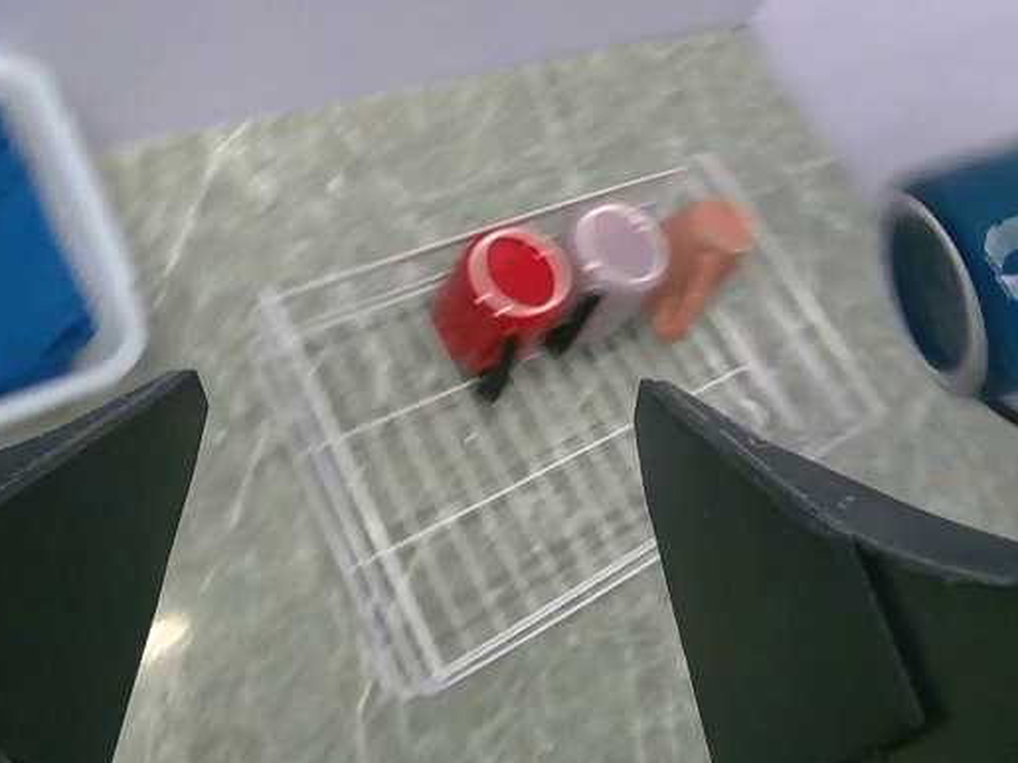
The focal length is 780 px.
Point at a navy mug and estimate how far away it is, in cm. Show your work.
Position in the image: (979, 236)
Edges: (983, 157), (983, 400)
Size in pixels = 400 - 157 = 243 px
Real size: about 7.8 cm
Depth = focal length * real size / size in pixels = 780 * 7.8 / 243 = 25.0 cm
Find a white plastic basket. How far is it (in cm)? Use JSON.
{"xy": [12, 84], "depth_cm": 54.1}
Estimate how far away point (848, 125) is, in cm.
93.5
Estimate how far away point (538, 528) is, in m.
0.608
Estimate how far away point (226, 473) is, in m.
0.561
